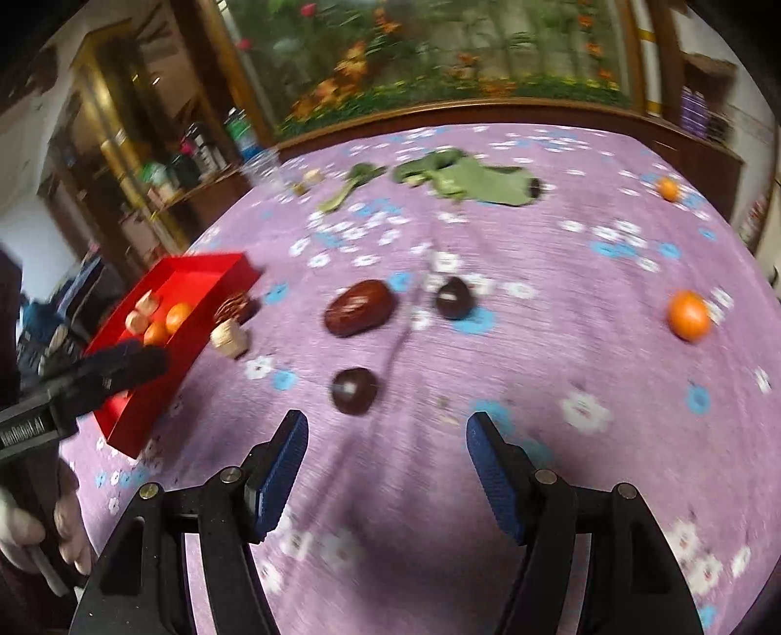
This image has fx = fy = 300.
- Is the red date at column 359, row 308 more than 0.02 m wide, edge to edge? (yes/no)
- Yes.
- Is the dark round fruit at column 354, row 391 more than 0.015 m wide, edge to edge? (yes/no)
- Yes.
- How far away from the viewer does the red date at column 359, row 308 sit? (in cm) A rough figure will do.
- 19 cm.
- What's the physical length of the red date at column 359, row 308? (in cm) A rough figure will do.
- 5 cm.
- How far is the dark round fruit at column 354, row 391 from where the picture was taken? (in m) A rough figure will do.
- 0.16 m.
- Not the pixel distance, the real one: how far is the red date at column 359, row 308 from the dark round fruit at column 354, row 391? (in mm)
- 60 mm.
